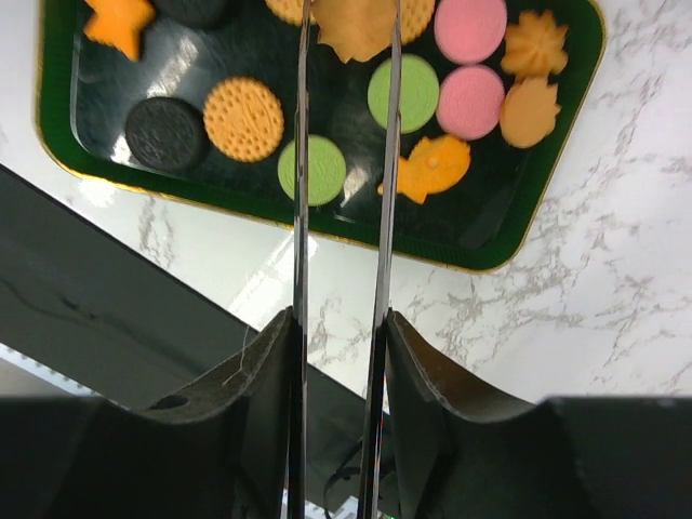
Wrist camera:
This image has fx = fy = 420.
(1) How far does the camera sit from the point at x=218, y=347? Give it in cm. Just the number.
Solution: 32.2
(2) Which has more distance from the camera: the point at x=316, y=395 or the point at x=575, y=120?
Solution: point at x=316, y=395
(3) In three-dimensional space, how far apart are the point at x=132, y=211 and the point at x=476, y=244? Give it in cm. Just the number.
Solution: 24.3
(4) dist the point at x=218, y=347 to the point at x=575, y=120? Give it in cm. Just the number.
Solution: 30.6
